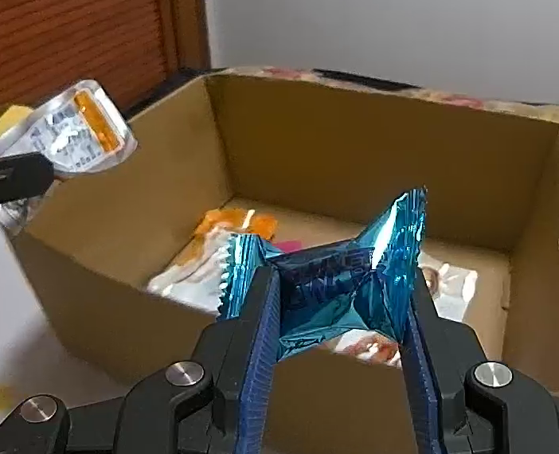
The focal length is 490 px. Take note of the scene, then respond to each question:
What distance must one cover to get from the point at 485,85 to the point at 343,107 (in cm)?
182.2

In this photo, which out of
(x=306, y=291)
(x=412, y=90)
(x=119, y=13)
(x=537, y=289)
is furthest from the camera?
(x=412, y=90)

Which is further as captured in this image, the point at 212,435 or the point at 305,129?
the point at 305,129

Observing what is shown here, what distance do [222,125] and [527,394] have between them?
1.311 feet

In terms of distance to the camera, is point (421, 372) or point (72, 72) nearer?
point (421, 372)

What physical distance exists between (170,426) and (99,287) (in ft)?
0.57

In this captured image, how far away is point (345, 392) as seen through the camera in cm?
19.1

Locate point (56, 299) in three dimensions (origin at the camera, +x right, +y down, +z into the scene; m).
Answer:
(-0.137, 0.048, 0.277)

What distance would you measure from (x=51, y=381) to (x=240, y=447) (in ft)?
0.97

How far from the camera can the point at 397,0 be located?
185.7cm

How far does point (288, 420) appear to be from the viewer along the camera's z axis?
0.23 m

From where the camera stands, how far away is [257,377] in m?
0.09

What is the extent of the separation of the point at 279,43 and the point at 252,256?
227.9 cm

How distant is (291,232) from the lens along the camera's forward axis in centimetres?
43.2

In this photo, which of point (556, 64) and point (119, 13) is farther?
point (556, 64)

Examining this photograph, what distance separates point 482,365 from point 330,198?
35.5cm

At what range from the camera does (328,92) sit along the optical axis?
1.235ft

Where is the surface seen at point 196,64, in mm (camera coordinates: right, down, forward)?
(-418, -775, 2274)

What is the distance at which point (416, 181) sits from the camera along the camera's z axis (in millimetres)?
382

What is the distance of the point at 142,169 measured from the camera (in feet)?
1.20

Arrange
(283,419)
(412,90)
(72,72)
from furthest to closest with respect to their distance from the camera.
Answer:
1. (412,90)
2. (72,72)
3. (283,419)

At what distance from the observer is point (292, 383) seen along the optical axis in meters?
0.20

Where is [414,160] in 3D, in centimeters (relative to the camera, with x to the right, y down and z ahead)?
(10.6, -5.1, 37.3)
